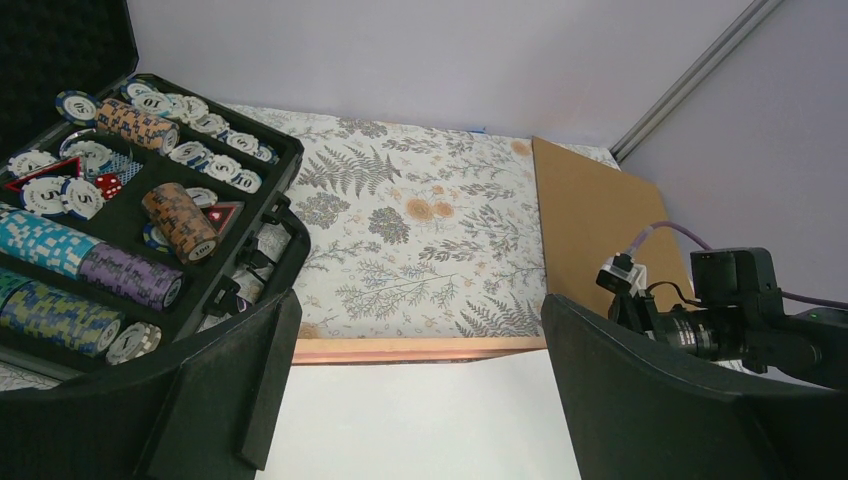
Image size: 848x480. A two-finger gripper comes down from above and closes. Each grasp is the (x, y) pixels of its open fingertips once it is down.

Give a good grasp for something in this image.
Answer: [[149, 243], [210, 217]]

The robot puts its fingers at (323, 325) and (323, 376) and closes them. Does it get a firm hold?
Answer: No

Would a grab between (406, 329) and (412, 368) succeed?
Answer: Yes

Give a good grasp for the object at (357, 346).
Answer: [[412, 333], [416, 363]]

